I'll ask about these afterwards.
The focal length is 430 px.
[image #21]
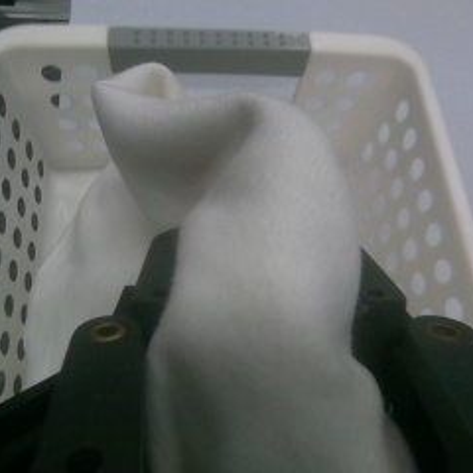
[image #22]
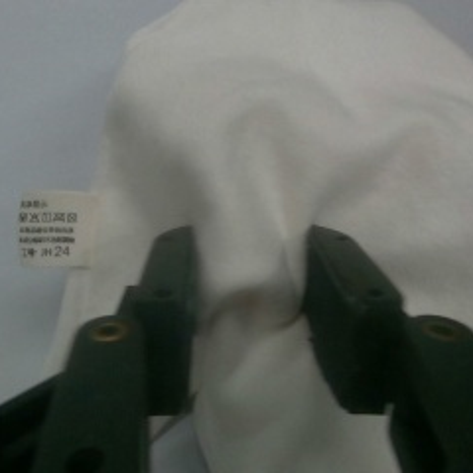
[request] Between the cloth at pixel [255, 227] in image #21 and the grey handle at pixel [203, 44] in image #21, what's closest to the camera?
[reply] the cloth
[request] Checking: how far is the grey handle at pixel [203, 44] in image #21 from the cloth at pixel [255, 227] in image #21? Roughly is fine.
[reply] Somewhere around 116 millimeters.
